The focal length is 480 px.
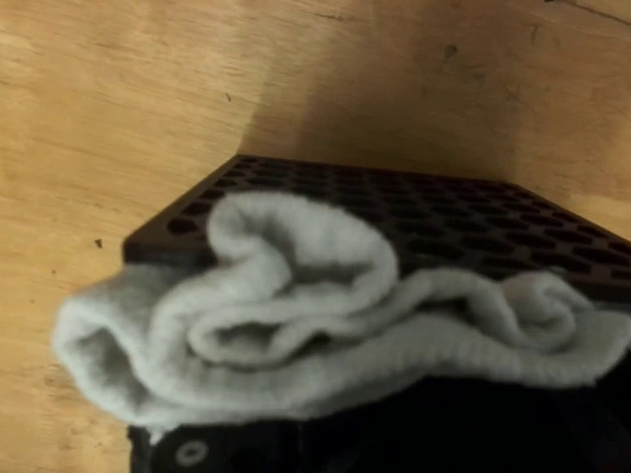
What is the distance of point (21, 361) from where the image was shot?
0.263m

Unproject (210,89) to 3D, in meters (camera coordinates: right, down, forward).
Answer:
(-0.046, -0.066, 0.219)

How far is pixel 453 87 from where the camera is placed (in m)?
0.215

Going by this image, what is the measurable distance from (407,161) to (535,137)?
0.200 feet

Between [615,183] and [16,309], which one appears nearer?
[615,183]

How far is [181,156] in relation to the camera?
22.8 centimetres

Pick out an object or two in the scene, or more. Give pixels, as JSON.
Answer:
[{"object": "towel", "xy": [317, 368]}]

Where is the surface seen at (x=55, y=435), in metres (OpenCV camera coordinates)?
(-0.143, 0.110, 0.277)

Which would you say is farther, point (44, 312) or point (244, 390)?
point (44, 312)

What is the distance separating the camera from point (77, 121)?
0.737 ft

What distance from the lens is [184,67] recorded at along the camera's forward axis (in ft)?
0.710

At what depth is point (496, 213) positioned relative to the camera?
159 millimetres

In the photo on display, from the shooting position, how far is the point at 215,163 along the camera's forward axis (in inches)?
9.03

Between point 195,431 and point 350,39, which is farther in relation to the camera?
point 350,39

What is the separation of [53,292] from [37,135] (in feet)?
0.253

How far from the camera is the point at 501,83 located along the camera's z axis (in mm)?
214

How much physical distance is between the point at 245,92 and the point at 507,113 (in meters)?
0.120

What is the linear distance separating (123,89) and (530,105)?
0.183 m
